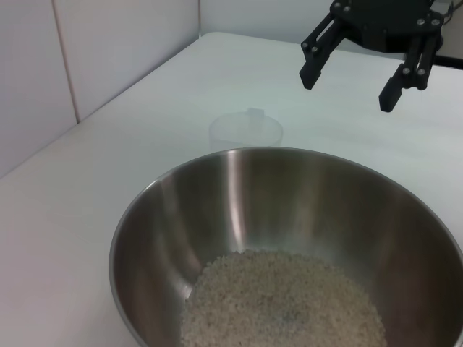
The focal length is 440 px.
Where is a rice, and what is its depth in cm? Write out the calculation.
Location: (283, 304)
Edge pixels: (189, 298), (369, 298)
Apparent size = 369 - 189 = 180 px
Actual size ≈ 14.1 cm
Depth = focal length × actual size / apparent size = 440 × 14.1 / 180 = 34.5 cm
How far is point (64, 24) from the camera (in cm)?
51.0
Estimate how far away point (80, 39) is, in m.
0.540
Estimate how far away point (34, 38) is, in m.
0.473
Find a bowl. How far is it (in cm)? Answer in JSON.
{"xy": [238, 194], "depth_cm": 38.5}
